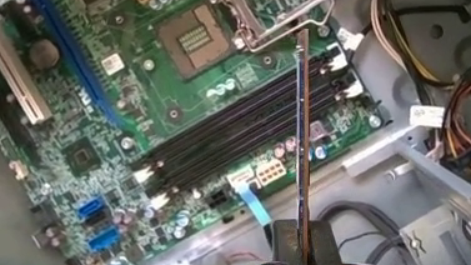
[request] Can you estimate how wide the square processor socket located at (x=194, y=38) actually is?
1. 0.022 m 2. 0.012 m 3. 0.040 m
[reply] 3
